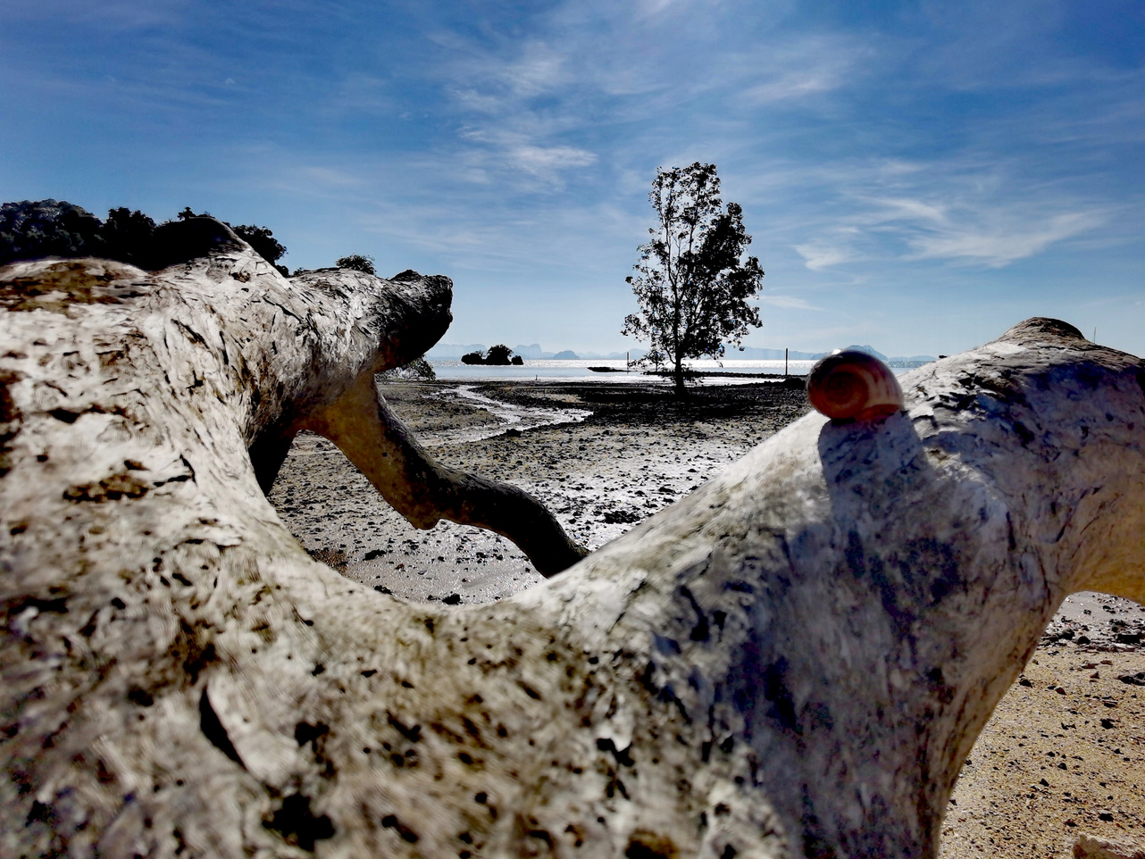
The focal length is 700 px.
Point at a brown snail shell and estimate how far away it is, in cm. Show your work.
Location: (854, 387)
Endpoints: (810, 379), (901, 396)
Size in pixels = √((901 − 810)² + (396 − 379)²) = 93 px
Actual size ≈ 2.4 cm
Depth = focal length × actual size ÷ size in pixels = 700 × 2.4 ÷ 93 = 18.1 cm
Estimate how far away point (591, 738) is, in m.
0.134
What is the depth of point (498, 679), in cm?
14.4
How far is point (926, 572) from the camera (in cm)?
15.9
